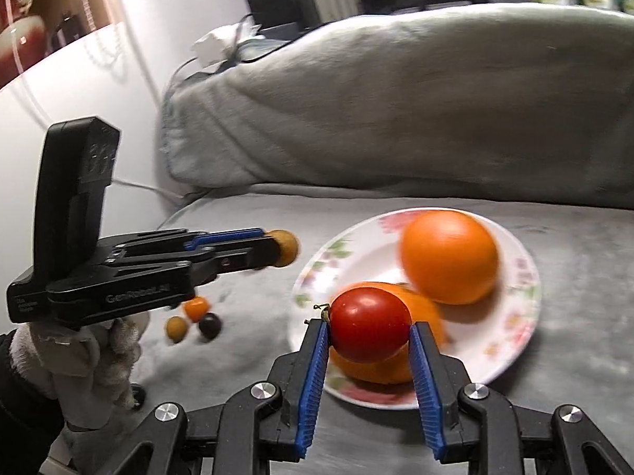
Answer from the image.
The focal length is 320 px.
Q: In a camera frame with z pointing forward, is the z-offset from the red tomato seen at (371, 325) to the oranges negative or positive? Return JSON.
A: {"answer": "positive"}
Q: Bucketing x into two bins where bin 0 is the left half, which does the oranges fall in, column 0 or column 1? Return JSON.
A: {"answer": "column 1"}
